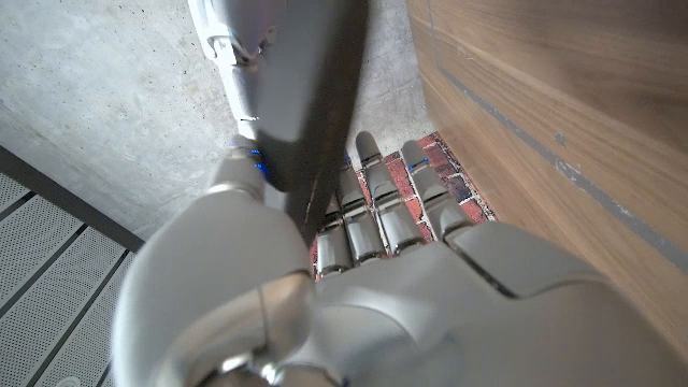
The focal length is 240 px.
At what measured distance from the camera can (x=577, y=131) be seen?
0.813 ft

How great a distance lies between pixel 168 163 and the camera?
3.375 ft

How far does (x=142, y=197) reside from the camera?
1134mm

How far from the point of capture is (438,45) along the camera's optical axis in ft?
1.834

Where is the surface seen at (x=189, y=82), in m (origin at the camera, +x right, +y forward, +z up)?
(-0.518, 0.832, 0.376)

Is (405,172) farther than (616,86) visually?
Yes

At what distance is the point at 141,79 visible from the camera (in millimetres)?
823

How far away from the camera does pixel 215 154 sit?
1004mm

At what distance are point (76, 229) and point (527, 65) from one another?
64.63 inches

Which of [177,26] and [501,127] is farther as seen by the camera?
[177,26]

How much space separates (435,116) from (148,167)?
117.8 cm

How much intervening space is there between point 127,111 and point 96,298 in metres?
0.755

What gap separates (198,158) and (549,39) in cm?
111.9

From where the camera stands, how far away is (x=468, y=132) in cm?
55.6

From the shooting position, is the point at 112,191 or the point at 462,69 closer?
the point at 462,69

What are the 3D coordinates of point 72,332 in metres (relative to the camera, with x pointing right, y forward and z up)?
(-1.040, 0.935, -0.477)

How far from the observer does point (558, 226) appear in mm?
337

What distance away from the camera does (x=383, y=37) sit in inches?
29.82

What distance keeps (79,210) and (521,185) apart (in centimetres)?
167.6

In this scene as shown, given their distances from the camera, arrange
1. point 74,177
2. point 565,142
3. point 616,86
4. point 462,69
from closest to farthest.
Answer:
point 616,86 → point 565,142 → point 462,69 → point 74,177

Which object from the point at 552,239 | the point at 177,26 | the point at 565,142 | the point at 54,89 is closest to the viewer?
the point at 565,142

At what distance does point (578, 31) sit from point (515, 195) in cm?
27.8

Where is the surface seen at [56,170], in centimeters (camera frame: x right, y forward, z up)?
(-122.4, 103.8, 11.8)
